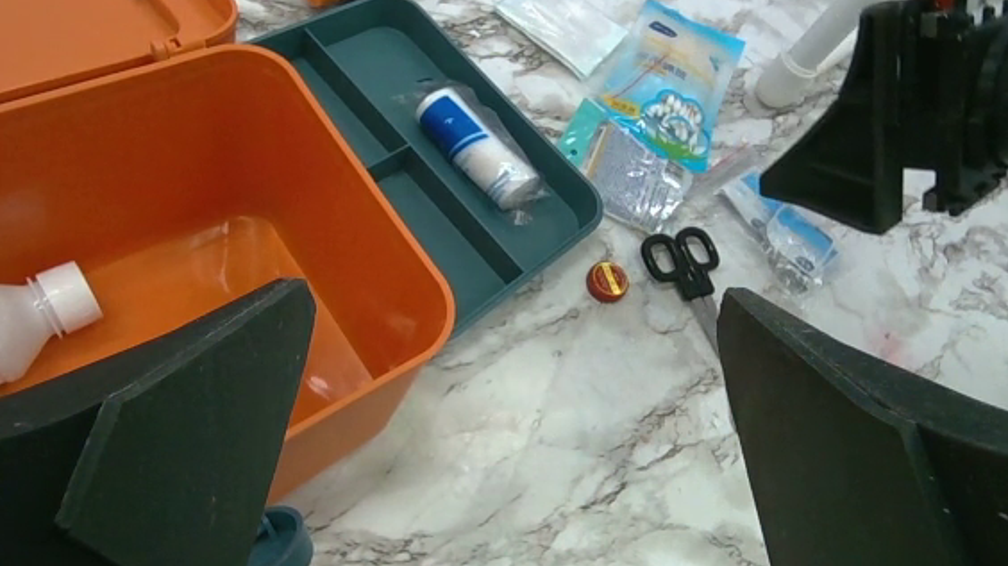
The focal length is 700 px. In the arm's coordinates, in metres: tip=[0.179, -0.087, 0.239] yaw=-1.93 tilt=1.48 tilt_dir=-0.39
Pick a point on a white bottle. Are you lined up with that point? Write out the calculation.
White bottle: at (9, 324)
Going straight down, the gripper lands at: (371, 515)
Gap right in the picture ≈ -0.158 m
Gap up in the picture ≈ 0.055 m
Picture right, in the arm's axes = (cos(yaw), sin(yaw)) = (cos(-1.93), sin(-1.93)) = (-0.352, -0.936)
Picture up, in the arm's axes = (-sin(yaw), cos(yaw)) = (0.936, -0.352)
Move = gap right × picture right + gap up × picture up = -0.158 × (-0.352, -0.936) + 0.055 × (0.936, -0.352) = (0.107, 0.129) m
Target = tip + move = (0.179, -0.087) + (0.107, 0.129) = (0.286, 0.042) m
Length of the move = √(0.107² + 0.129²) = 0.168 m
Lined up (within 0.02 m)? 0.168 ≥ 0.02, so no
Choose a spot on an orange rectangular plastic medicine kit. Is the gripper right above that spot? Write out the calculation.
Orange rectangular plastic medicine kit: at (136, 147)
Going straight down, the gripper lands at: (371, 515)
Gap right in the picture ≈ -0.124 m
Gap up in the picture ≈ 0.121 m
Picture right, in the arm's axes = (cos(yaw), sin(yaw)) = (cos(-1.93), sin(-1.93)) = (-0.352, -0.936)
Picture up, in the arm's axes = (-sin(yaw), cos(yaw)) = (0.936, -0.352)
Move = gap right × picture right + gap up × picture up = -0.124 × (-0.352, -0.936) + 0.121 × (0.936, -0.352) = (0.157, 0.073) m
Target = tip + move = (0.179, -0.087) + (0.157, 0.073) = (0.336, -0.014) m
Length of the move = √(0.157² + 0.073²) = 0.173 m
Lined up (within 0.02 m)? 0.173 ≥ 0.02, so no
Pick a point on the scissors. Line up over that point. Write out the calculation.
Scissors: at (688, 272)
Going straight down, the gripper lands at: (371, 515)
Gap right in the picture ≈ 0.183 m
Gap up in the picture ≈ 0.156 m
Picture right, in the arm's axes = (cos(yaw), sin(yaw)) = (cos(-1.93), sin(-1.93)) = (-0.352, -0.936)
Picture up, in the arm's axes = (-sin(yaw), cos(yaw)) = (0.936, -0.352)
Move = gap right × picture right + gap up × picture up = 0.183 × (-0.352, -0.936) + 0.156 × (0.936, -0.352) = (0.082, -0.226) m
Target = tip + move = (0.179, -0.087) + (0.082, -0.226) = (0.261, -0.313) m
Length of the move = √(0.082² + (-0.226)²) = 0.240 m
Lined up already (within 0.02 m)? 0.240 ≥ 0.02, so no
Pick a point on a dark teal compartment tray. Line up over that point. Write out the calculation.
Dark teal compartment tray: at (372, 56)
Going straight down, the gripper lands at: (371, 515)
Gap right in the picture ≈ -0.037 m
Gap up in the picture ≈ 0.285 m
Picture right, in the arm's axes = (cos(yaw), sin(yaw)) = (cos(-1.93), sin(-1.93)) = (-0.352, -0.936)
Picture up, in the arm's axes = (-sin(yaw), cos(yaw)) = (0.936, -0.352)
Move = gap right × picture right + gap up × picture up = -0.037 × (-0.352, -0.936) + 0.285 × (0.936, -0.352) = (0.280, -0.066) m
Target = tip + move = (0.179, -0.087) + (0.280, -0.066) = (0.459, -0.153) m
Length of the move = √(0.280² + (-0.066)²) = 0.288 m
Lined up already (within 0.02 m)? 0.288 ≥ 0.02, so no
